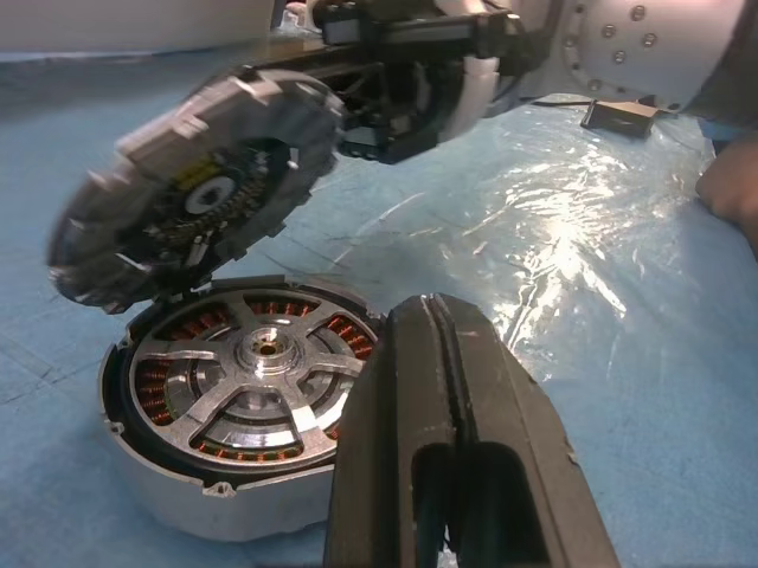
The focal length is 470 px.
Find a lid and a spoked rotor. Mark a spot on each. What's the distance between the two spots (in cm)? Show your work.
Lid: pixel (196, 195), depth ≈ 12.6 cm
Spoked rotor: pixel (267, 356), depth ≈ 14.4 cm
Gap across the image ≈ 4.9 cm
Depth gap = 14.4 - 12.6 = 1.8 cm
Distance = √(gap across the image² + depth gap²) = √(4.9² + 1.8²) = 5.2 cm
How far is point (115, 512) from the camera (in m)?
0.132
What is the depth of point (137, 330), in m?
0.148
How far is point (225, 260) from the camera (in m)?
0.163
